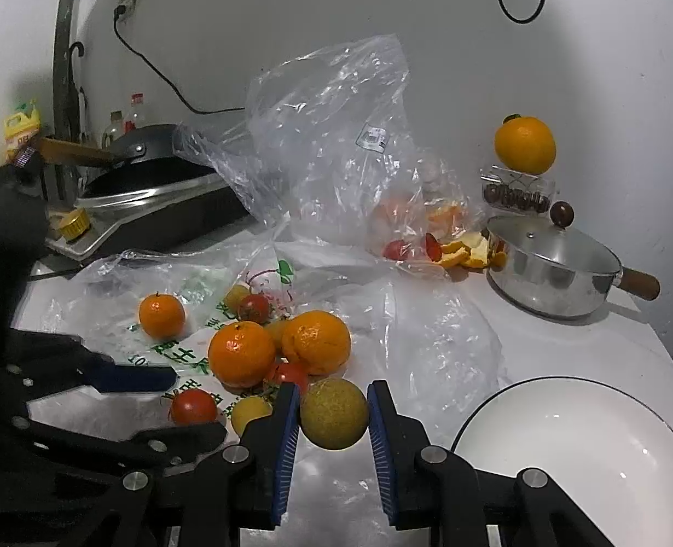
which farther point (569, 286) vs point (497, 348) = point (569, 286)
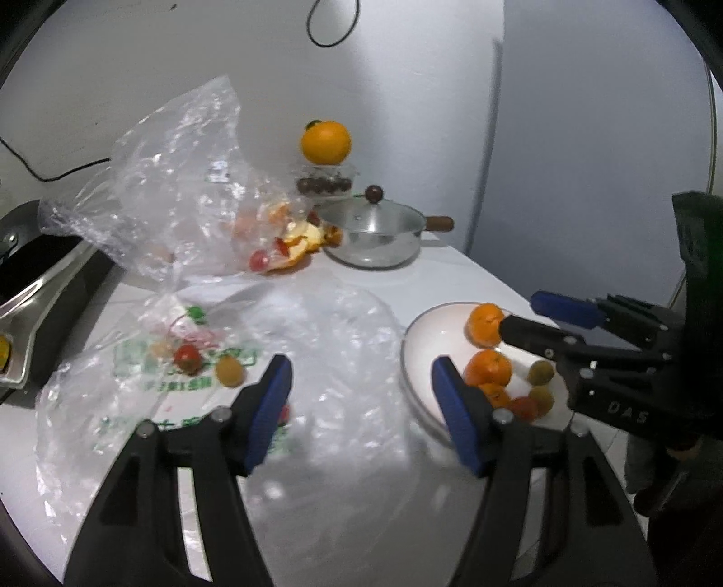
which farther point (481, 298) vs point (398, 180) = point (398, 180)
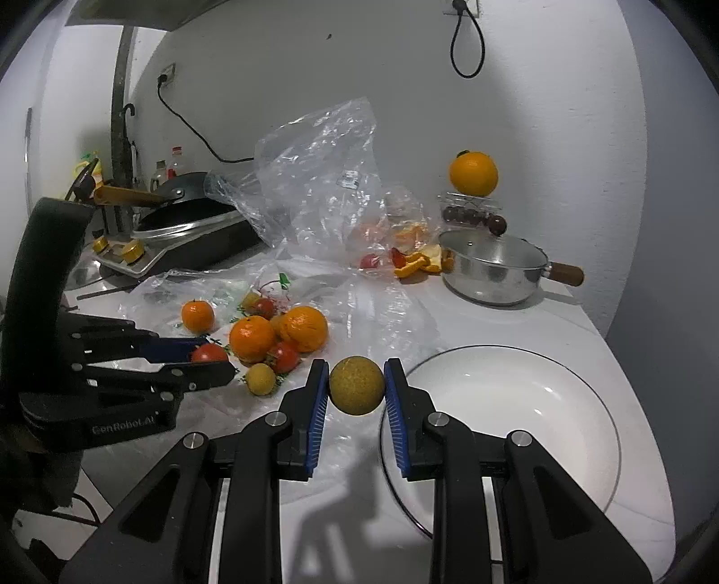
which farther point (431, 438) vs point (170, 199) = point (170, 199)
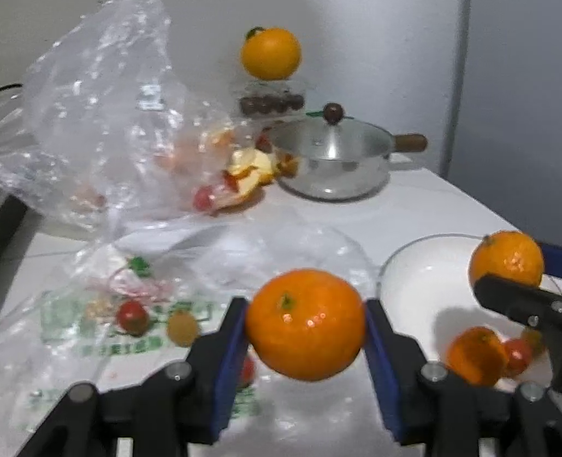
which farther point (187, 135) vs point (282, 432) = point (187, 135)
